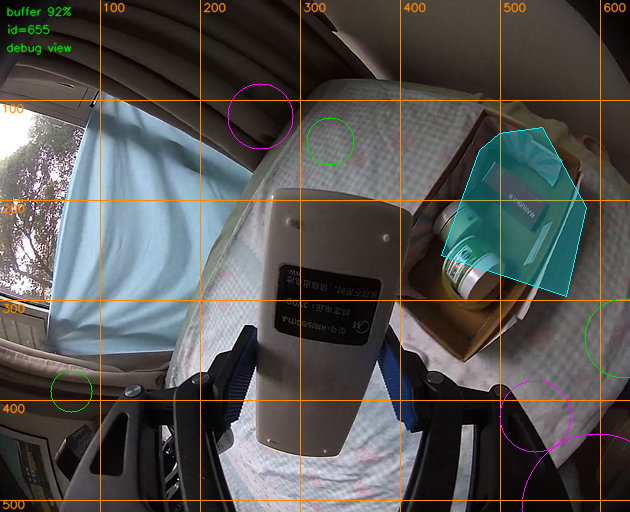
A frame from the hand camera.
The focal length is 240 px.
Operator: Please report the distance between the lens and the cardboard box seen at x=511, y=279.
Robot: Around 25.5 centimetres.
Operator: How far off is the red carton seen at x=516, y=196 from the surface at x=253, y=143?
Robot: I get 74.0 centimetres.
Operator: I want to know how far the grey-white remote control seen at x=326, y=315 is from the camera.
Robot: Somewhere near 9.2 centimetres.
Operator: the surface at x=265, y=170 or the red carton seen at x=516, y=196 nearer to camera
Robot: the red carton seen at x=516, y=196
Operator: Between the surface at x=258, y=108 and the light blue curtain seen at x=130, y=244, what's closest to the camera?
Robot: That would be the surface at x=258, y=108.
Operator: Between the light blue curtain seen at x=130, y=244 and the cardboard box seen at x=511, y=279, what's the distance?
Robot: My estimate is 113.9 centimetres.
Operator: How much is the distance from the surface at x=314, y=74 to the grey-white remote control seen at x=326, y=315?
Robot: approx 88.6 centimetres
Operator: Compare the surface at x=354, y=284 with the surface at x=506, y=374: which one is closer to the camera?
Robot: It looks like the surface at x=354, y=284 is nearer.
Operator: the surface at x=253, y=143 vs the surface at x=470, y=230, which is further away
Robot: The surface at x=253, y=143 sits farther back.
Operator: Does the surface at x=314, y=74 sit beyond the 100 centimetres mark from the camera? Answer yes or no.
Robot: No
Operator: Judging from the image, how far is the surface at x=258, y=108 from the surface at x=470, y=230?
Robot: ~69.0 centimetres
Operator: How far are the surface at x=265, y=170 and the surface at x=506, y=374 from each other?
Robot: Straight line: 74.3 centimetres.
